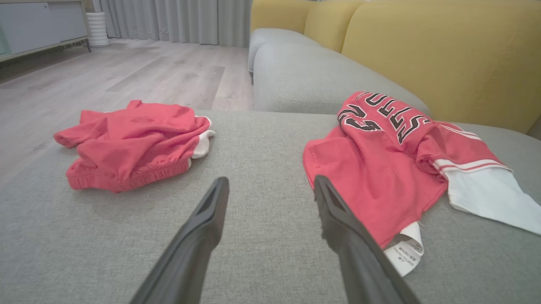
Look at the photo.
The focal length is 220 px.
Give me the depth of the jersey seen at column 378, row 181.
It's roughly 252 mm from the lens.
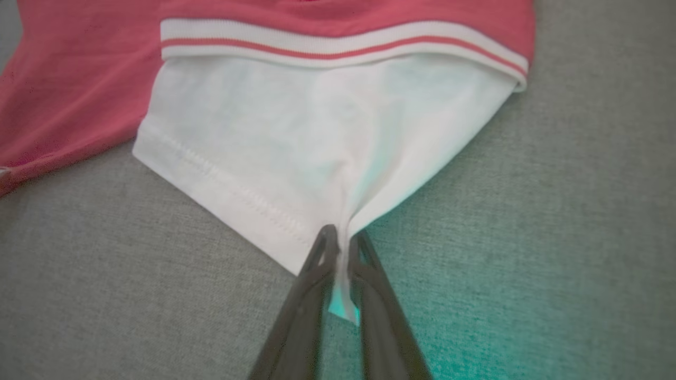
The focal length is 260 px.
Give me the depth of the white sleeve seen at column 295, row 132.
It's roughly 112 mm from the lens.
